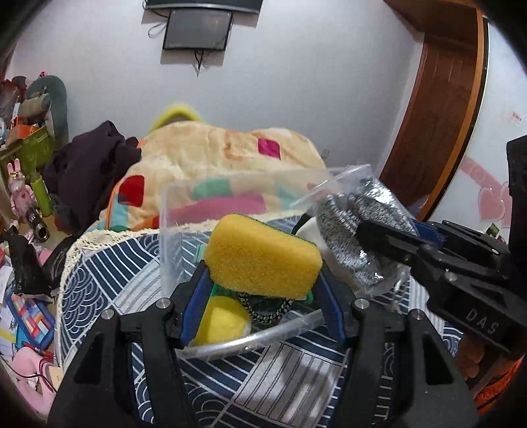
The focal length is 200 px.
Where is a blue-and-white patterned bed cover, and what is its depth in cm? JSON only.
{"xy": [288, 382], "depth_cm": 12.6}
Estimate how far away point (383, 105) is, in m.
1.607
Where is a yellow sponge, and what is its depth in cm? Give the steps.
Location: (249, 256)
Edge pixels: (248, 292), (275, 228)
Size in the image = √((275 − 248)² + (292 − 228)²) = 69 px
Actual size ≈ 3.9 cm
Distance from the camera = focal length × actual size ÷ size in the image = 200 × 3.9 ÷ 69 = 11.3 cm
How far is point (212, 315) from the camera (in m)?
0.124
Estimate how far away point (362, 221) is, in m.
0.121
